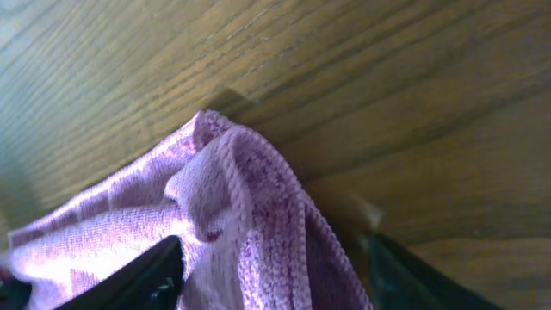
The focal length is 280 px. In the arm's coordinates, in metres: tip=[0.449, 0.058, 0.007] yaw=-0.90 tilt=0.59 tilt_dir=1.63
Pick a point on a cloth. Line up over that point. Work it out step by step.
Cloth: pixel (211, 190)
Spot straight below the gripper: (272, 256)
Gap right in the image: about -0.016 m
Gap up in the image: about 0.024 m
Image right, in the arm's axes = (cos(yaw), sin(yaw)) = (cos(-0.90), sin(-0.90)) = (0.622, -0.783)
Image up, in the arm's axes = (-sin(yaw), cos(yaw)) = (0.783, 0.622)
Move = gap right * image right + gap up * image up = -0.016 * (0.622, -0.783) + 0.024 * (0.783, 0.622) = (0.009, 0.027) m
Target = tip + move = (0.449, 0.058) + (0.009, 0.027) = (0.458, 0.085) m
Distance to move = sqrt(0.009^2 + 0.027^2) = 0.028 m
Already lined up (within 0.02 m)? 0.028 >= 0.02, so no
